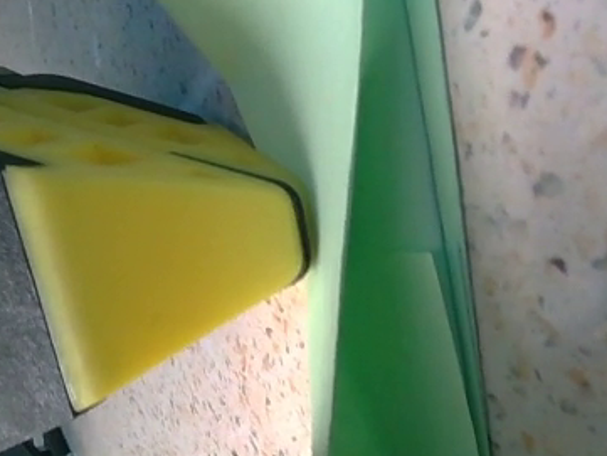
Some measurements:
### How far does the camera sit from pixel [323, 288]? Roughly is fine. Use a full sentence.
The estimated depth of pixel [323, 288] from the camera is 4 inches.

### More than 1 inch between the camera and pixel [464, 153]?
yes

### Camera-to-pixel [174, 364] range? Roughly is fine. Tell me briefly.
Looking through the camera, pixel [174, 364] is about 8 inches away.

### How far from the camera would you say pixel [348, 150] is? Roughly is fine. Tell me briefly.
The distance from the camera to pixel [348, 150] is 3 inches.

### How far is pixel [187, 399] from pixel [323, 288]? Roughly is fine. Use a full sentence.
Measured in 3D, the distance from pixel [187, 399] to pixel [323, 288] is 4 inches.

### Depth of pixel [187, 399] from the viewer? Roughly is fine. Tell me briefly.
Judging by eye, pixel [187, 399] is 8 inches from the camera.

